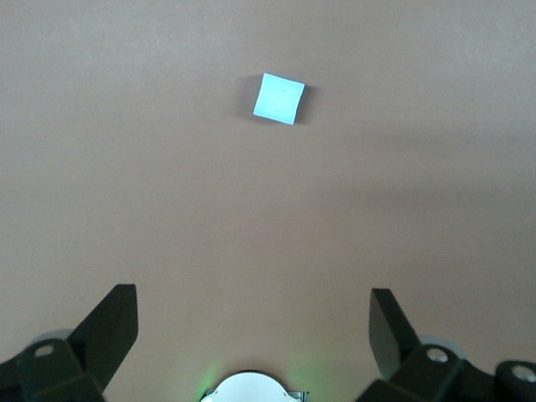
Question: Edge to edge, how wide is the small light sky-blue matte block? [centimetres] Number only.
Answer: 5.8

